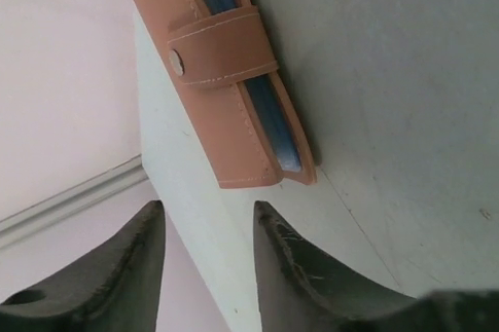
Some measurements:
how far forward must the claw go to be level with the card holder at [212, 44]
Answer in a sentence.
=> The gripper's remaining advance to be level with the card holder at [212, 44] is 3.0 cm.
